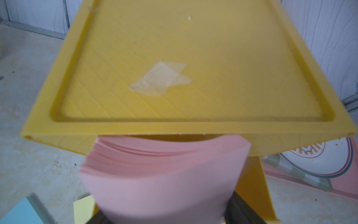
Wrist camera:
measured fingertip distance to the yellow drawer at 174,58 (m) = 0.091
